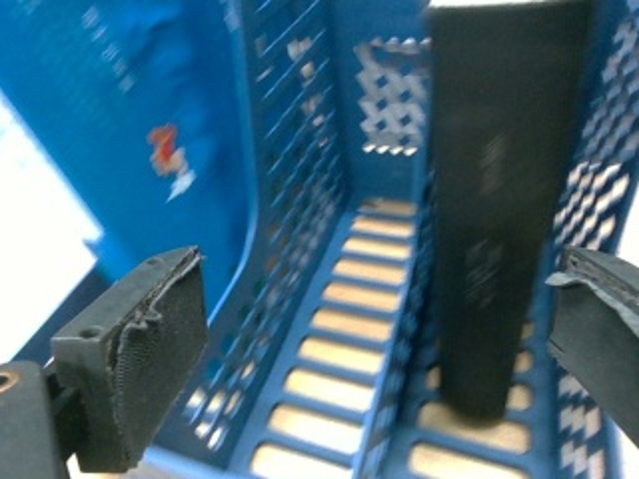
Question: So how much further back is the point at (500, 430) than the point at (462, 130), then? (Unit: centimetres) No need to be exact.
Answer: 11 cm.

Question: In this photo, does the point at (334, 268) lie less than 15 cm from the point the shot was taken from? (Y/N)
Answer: N.

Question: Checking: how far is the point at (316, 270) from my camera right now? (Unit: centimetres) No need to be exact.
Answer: 32 cm.

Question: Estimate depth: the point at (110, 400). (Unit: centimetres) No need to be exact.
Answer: 6 cm.

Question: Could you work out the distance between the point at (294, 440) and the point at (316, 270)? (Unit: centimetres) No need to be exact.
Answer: 12 cm.

